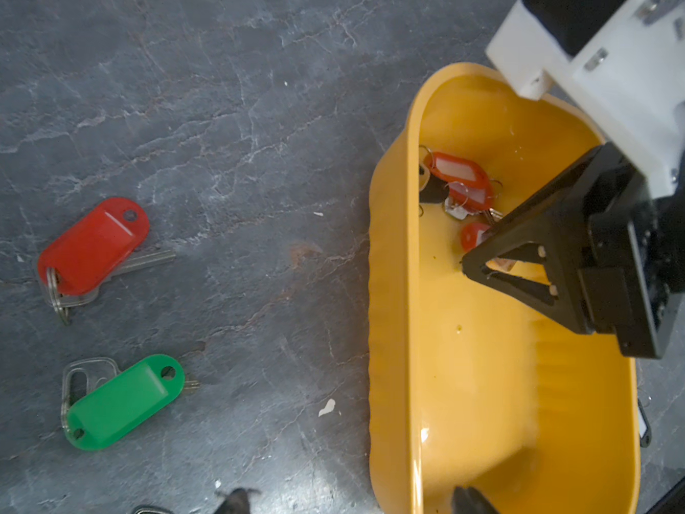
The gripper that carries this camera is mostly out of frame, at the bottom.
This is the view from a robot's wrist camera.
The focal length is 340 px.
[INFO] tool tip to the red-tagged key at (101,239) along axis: 0.087 meters
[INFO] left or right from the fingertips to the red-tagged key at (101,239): Left
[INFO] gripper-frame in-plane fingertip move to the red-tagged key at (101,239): Left by 0.112 meters / up by 0.044 meters
